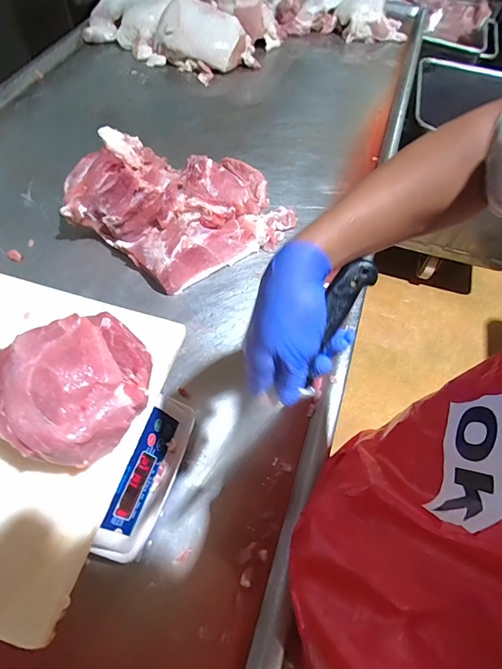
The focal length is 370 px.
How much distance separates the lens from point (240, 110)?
1041 millimetres

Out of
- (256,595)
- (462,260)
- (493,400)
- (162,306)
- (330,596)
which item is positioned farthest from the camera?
(462,260)

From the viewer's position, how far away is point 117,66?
1.214m

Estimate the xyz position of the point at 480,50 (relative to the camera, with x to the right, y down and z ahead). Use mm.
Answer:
(1198, -1489, 1956)

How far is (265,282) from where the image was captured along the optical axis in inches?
12.32

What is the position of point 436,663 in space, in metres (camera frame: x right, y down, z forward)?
(0.099, 0.175, 0.195)

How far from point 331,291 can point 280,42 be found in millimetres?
1333

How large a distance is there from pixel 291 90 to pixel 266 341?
1.183m

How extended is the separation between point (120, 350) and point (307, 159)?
82.8cm

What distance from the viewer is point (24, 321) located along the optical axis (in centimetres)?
50.2

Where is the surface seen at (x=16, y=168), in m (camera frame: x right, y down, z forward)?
(-0.581, -0.412, 0.919)

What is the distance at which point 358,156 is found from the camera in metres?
1.041

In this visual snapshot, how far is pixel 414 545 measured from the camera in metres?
0.233

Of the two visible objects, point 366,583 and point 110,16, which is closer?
point 366,583

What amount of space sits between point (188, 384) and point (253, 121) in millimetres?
775

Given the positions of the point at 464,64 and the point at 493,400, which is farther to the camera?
the point at 464,64

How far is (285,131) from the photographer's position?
3.502 feet

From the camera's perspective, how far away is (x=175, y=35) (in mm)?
1126

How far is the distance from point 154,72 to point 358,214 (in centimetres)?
122.7

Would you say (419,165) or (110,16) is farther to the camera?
(110,16)

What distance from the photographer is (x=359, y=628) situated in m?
0.258

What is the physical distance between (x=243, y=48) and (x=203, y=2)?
0.582 feet

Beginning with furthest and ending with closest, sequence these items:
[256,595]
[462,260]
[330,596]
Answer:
[462,260] → [256,595] → [330,596]
